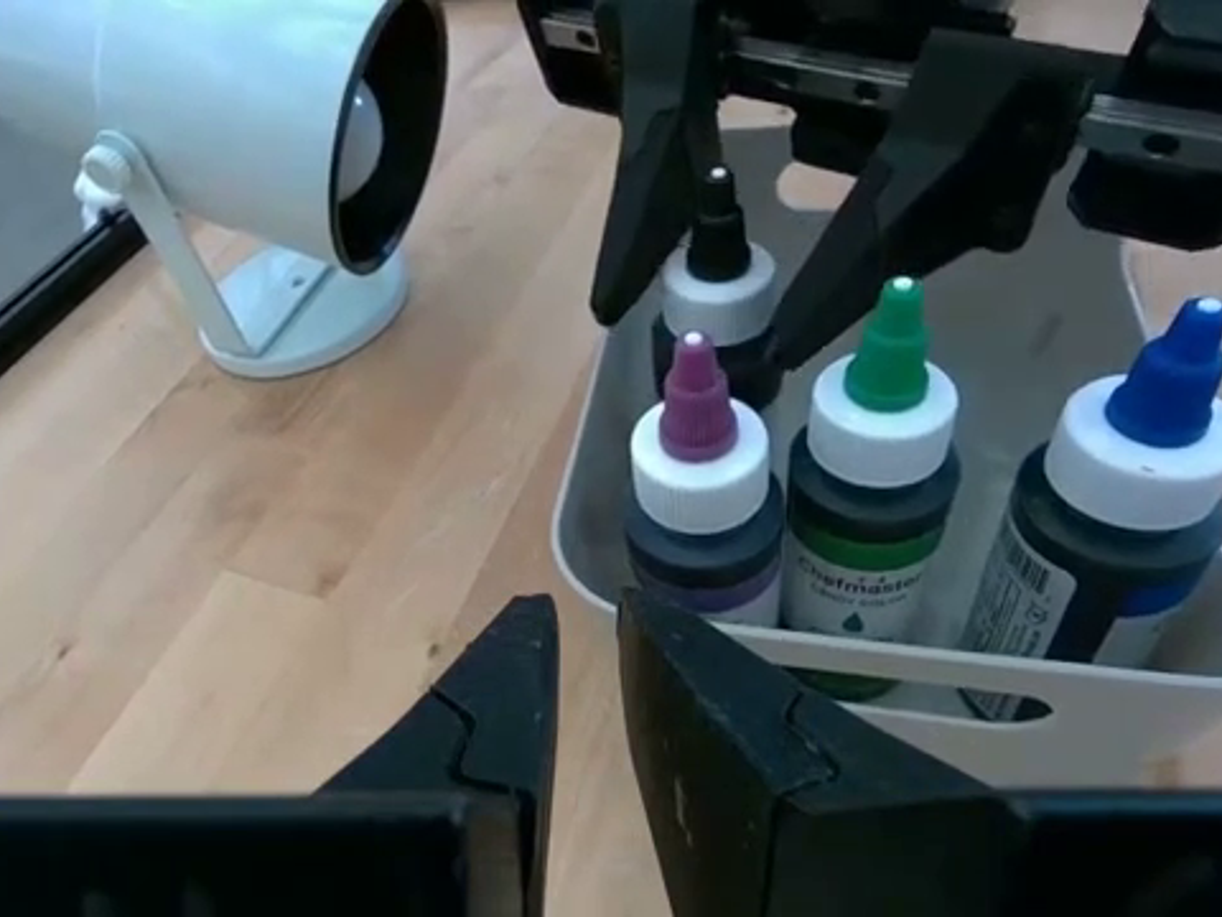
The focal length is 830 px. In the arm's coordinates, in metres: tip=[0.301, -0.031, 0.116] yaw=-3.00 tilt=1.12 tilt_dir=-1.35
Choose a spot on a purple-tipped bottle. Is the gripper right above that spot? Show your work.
Purple-tipped bottle: pixel (709, 497)
Where the gripper would land: (622, 905)
Gap right in the image ≈ 0.025 m
Gap up in the image ≈ 0.044 m
Image right, in the arm's axes = (cos(yaw), sin(yaw)) = (cos(-3.00), sin(-3.00)) = (-0.990, -0.141)
Image up, in the arm's axes = (-sin(yaw), cos(yaw)) = (0.141, -0.990)
Move = gap right × image right + gap up × image up = 0.025 × (-0.990, -0.141) + 0.044 × (0.141, -0.990) = (-0.019, -0.047) m
New position = tip + move = (0.301, -0.031) + (-0.019, -0.047) = (0.282, -0.078) m
Distance to move = √((-0.019)² + (-0.047)²) = 0.051 m
Lined up (within 0.02 m)? 0.051 ≥ 0.02, so no
